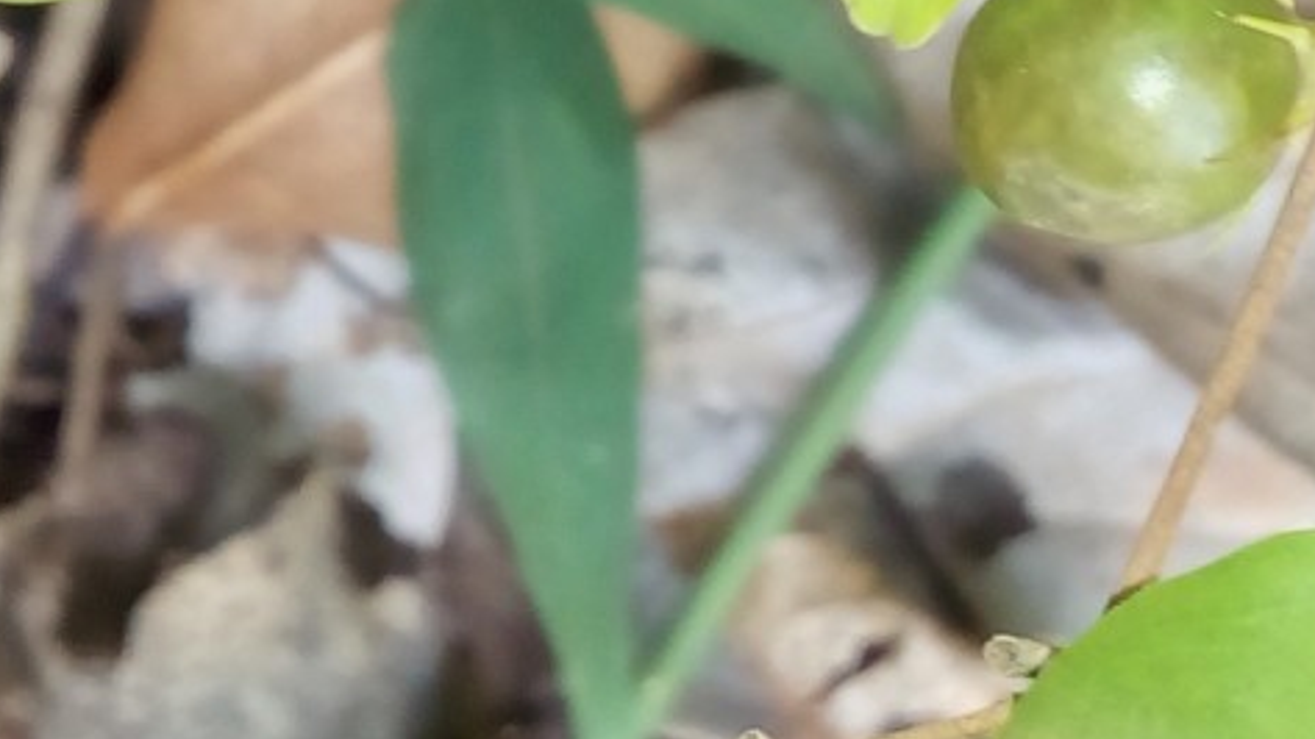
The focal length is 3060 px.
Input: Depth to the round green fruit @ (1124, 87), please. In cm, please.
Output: 8.9 cm
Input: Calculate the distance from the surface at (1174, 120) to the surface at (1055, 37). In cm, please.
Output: 0.4 cm
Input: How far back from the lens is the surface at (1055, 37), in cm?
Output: 9.1 cm
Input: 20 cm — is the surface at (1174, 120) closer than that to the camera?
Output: yes
